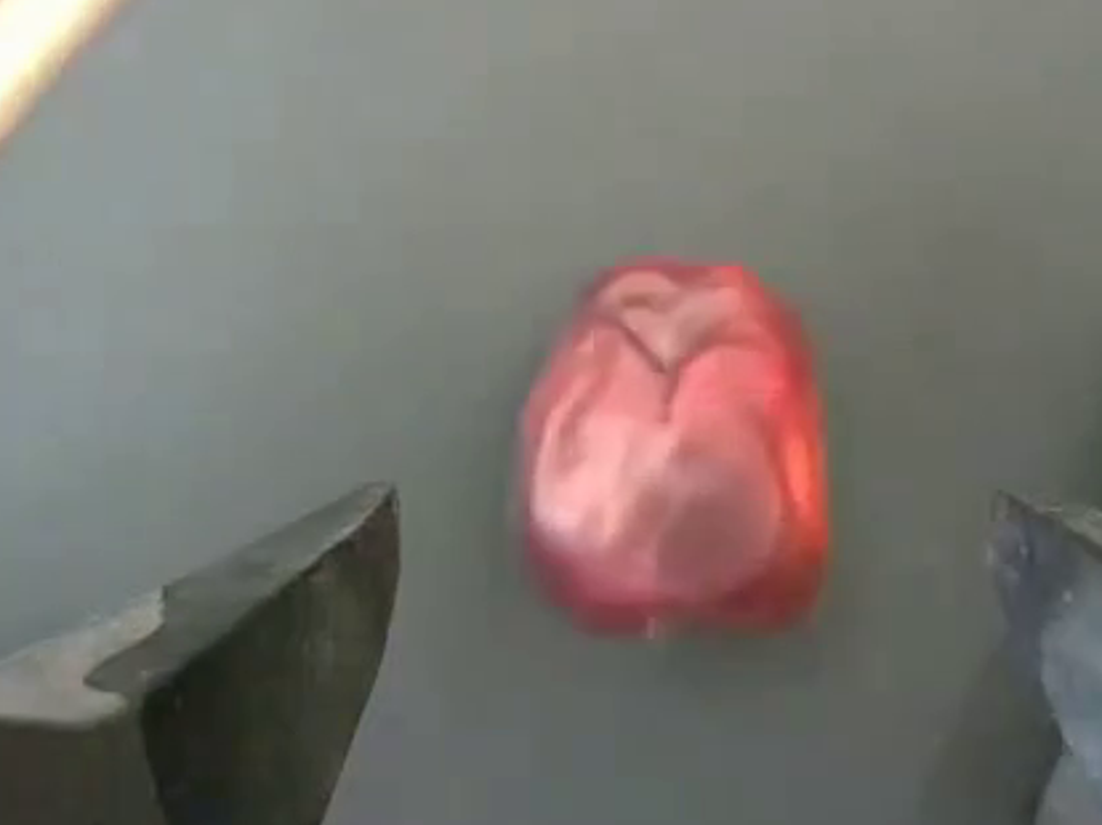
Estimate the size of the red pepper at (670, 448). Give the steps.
True span ≈ 6.5 cm
Opposite edges: (660, 261), (681, 625)
Span in the image = sqrt((681 - 660)^2 + (625 - 261)^2) = 365 px
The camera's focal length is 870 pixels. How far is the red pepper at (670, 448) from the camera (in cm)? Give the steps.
Depth = focal length * true span / span in the image = 870 * 6.5 / 365 = 15.5 cm
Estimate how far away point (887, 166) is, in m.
0.216
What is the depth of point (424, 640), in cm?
20.5
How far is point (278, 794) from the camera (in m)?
0.076
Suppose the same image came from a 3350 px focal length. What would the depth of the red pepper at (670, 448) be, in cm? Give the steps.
Depth = focal length * true span / span in the image = 3350 * 6.5 / 365 = 59.7 cm
